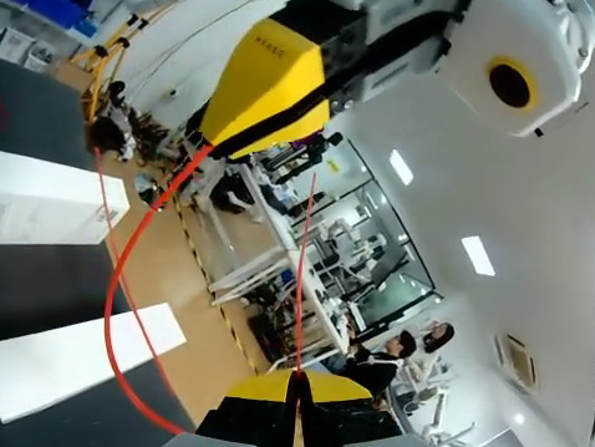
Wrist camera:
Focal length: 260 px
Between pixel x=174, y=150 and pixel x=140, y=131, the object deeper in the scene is pixel x=174, y=150.
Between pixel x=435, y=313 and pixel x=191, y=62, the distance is 5.1 m.
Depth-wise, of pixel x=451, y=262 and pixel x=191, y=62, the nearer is pixel x=191, y=62.
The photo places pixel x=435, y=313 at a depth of 4.1 m.
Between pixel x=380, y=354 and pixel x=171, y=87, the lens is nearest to pixel x=380, y=354.
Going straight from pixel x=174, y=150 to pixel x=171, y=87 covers 0.7 m.
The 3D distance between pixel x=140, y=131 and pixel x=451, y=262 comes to 4.9 m.
